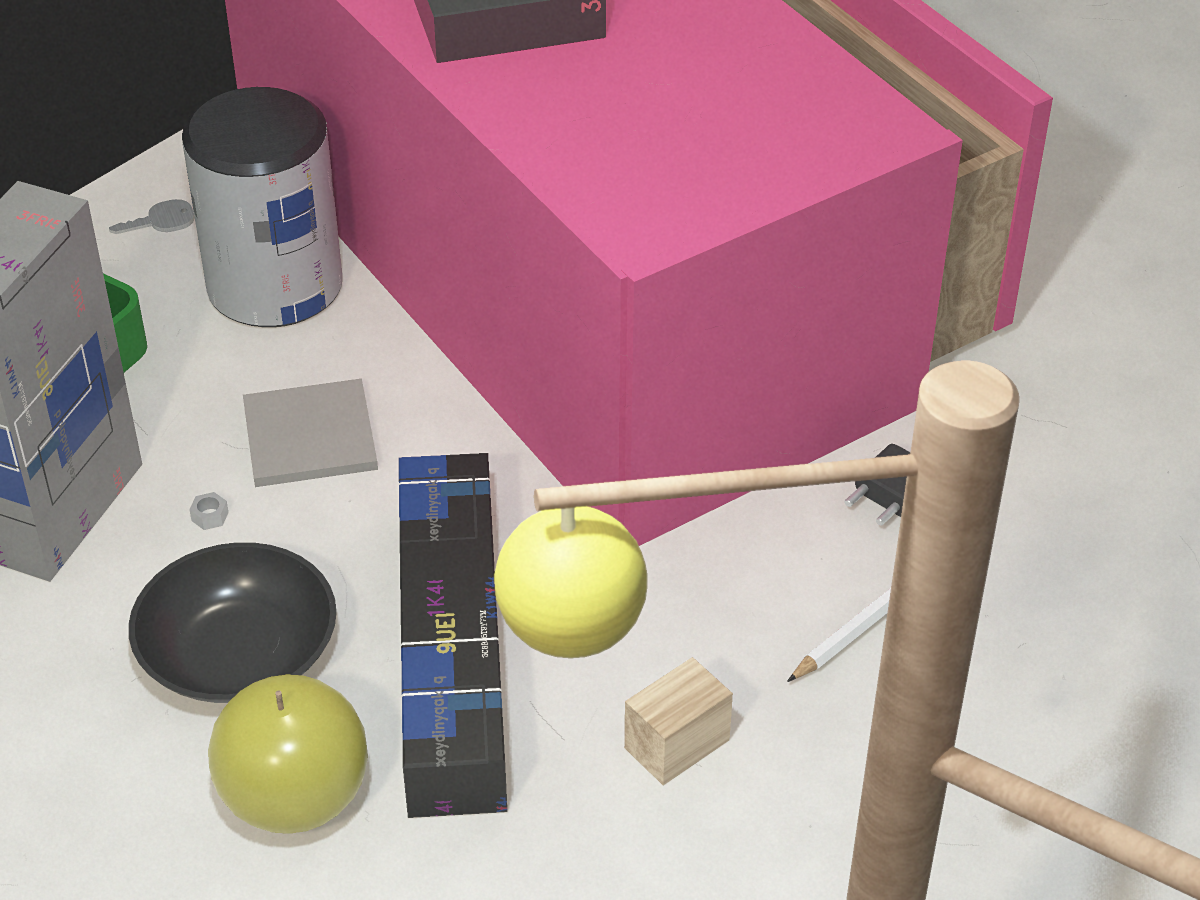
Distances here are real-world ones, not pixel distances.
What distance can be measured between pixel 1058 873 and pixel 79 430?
1.611ft

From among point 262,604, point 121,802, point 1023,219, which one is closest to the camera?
point 121,802

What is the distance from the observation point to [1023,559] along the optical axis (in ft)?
3.495

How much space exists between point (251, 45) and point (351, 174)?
115mm

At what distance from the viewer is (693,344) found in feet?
3.274

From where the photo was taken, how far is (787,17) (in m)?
1.091

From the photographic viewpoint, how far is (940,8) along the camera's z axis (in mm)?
1399

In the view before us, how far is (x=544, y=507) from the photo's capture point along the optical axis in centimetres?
54.7

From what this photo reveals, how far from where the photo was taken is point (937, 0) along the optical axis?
140.6cm

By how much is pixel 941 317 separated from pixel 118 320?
0.424m

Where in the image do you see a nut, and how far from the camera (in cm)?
(207, 504), 108.6 cm

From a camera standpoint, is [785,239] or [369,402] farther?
[369,402]

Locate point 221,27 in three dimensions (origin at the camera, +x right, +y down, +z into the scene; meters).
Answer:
(-0.278, -0.310, 1.615)

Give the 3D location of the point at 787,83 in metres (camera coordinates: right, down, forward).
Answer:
(0.090, -0.175, 1.051)

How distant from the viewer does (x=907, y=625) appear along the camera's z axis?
61.0 cm

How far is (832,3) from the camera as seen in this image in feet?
3.841

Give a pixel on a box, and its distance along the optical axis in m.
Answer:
(449, 639), 0.981 m

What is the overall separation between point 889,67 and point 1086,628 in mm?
310

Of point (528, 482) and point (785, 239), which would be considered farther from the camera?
point (528, 482)
